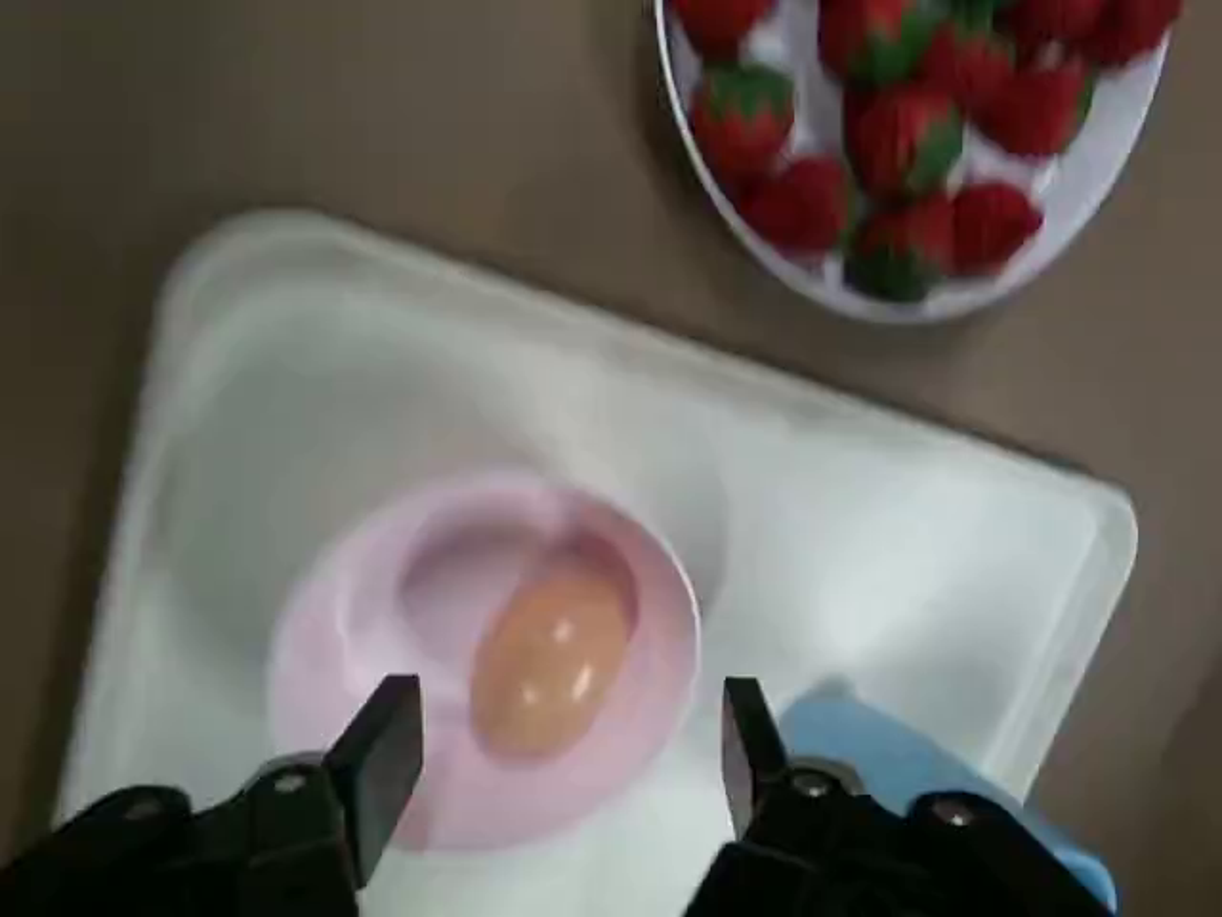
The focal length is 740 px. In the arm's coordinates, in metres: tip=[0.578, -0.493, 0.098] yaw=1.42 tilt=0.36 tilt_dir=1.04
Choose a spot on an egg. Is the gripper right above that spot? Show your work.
Egg: pixel (548, 661)
Spot straight below the gripper: (512, 582)
Error right in the picture ≈ 0.006 m
Error up in the picture ≈ -0.018 m
Picture right, in the arm's axes = (cos(yaw), sin(yaw)) = (cos(1.42), sin(1.42)) = (0.150, 0.989)
Picture up, in the arm's axes = (-sin(yaw), cos(yaw)) = (-0.989, 0.150)
Move = error right × picture right + error up × picture up = 0.006 × (0.150, 0.989) + (-0.018) × (-0.989, 0.150) = (0.019, 0.003) m
Target = tip + move = (0.578, -0.493) + (0.019, 0.003) = (0.597, -0.490) m
Distance to move = √(0.019² + 0.003²) = 0.019 m
Lined up (within 0.02 m)? 0.019 < 0.02, so yes
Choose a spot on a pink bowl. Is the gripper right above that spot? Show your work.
Pink bowl: pixel (342, 593)
Spot straight below the gripper: (512, 582)
Error right in the picture ≈ -0.047 m
Error up in the picture ≈ 0.005 m
Picture right, in the arm's axes = (cos(yaw), sin(yaw)) = (cos(1.42), sin(1.42)) = (0.150, 0.989)
Picture up, in the arm's axes = (-sin(yaw), cos(yaw)) = (-0.989, 0.150)
Move = error right × picture right + error up × picture up = -0.047 × (0.150, 0.989) + 0.005 × (-0.989, 0.150) = (-0.012, -0.046) m
Target = tip + move = (0.578, -0.493) + (-0.012, -0.046) = (0.566, -0.539) m
Distance to move = √((-0.012)² + (-0.046)²) = 0.048 m
Lined up (within 0.02 m)? 0.048 ≥ 0.02, so no
